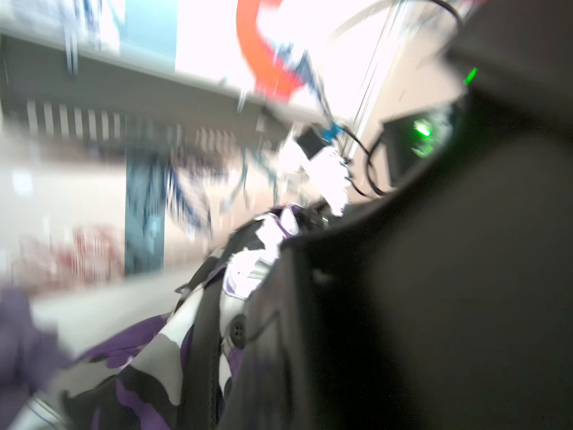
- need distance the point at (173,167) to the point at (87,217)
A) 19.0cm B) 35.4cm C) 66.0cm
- A)
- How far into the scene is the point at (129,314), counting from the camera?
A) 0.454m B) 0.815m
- A)
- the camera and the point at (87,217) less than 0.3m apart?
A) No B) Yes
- A)
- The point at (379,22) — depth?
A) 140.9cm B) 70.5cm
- B)
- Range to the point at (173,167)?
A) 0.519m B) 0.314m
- A)
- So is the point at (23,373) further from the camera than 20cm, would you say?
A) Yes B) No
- A)
